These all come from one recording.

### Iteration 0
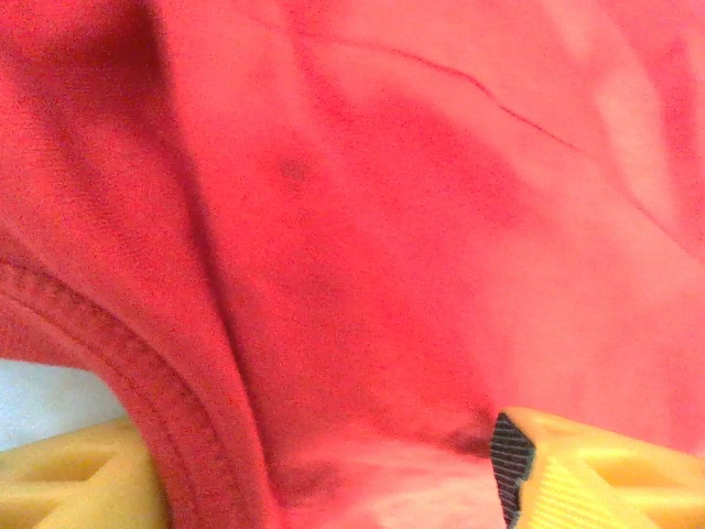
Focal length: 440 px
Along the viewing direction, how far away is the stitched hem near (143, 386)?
Depth: 7.4 cm.
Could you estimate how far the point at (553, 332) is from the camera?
Somewhere near 11.4 cm.

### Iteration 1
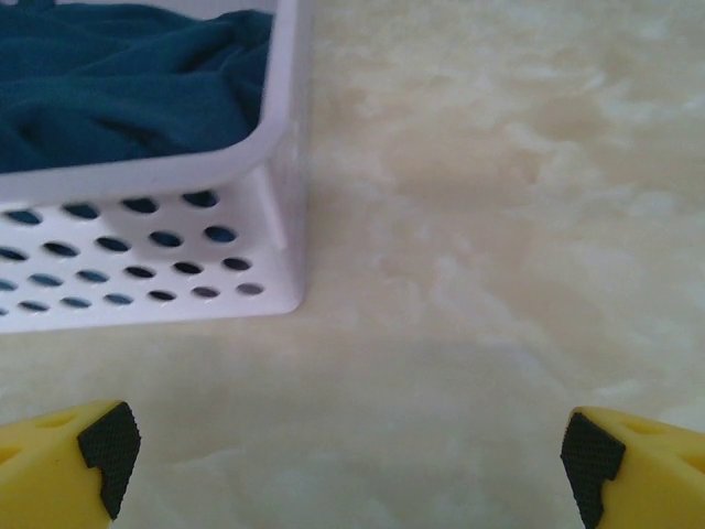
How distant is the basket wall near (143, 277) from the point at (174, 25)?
Approximately 16.1 cm.
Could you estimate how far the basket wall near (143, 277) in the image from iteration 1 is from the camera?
About 13.2 cm.
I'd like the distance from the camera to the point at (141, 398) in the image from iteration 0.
Somewhere near 7.4 cm.
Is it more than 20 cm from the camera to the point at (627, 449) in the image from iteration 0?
no
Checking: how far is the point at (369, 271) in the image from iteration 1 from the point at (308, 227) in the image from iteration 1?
Best guess: 3.5 cm.
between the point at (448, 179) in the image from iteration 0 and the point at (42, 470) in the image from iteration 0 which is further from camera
The point at (448, 179) in the image from iteration 0 lies farther out.
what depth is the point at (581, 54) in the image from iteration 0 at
It's about 10.2 cm away.
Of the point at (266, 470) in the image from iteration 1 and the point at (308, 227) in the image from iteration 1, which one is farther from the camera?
That would be the point at (308, 227) in the image from iteration 1.
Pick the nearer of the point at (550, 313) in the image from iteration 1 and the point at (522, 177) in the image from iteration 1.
The point at (550, 313) in the image from iteration 1, it seems.
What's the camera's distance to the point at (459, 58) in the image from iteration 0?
Maybe 9.1 cm.
